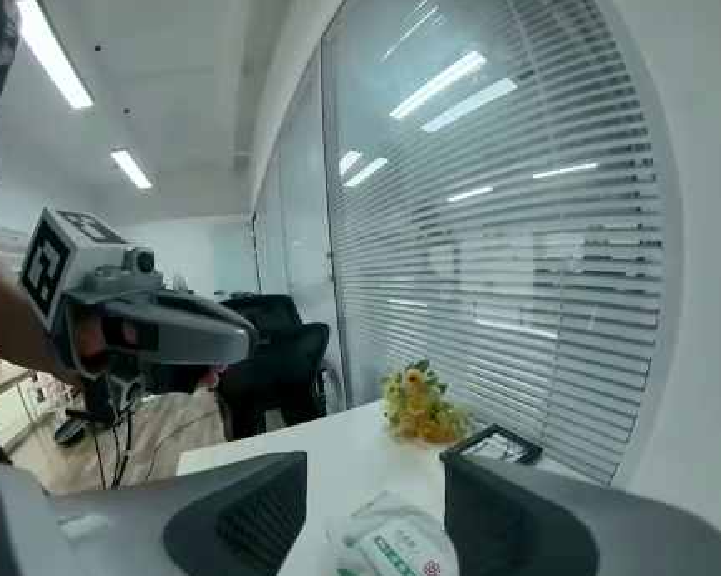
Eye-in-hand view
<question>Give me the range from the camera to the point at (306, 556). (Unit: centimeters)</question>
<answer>roughly 19.8 centimeters</answer>
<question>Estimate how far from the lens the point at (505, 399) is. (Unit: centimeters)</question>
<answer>roughly 45.5 centimeters</answer>
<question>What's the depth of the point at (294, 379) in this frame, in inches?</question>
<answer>roughly 38.3 inches</answer>
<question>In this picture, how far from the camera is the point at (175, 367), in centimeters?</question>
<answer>roughly 16.6 centimeters</answer>
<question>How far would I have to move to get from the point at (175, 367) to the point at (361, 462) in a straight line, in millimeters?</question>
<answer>roughly 365 millimeters</answer>
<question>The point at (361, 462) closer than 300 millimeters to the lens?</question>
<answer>no</answer>
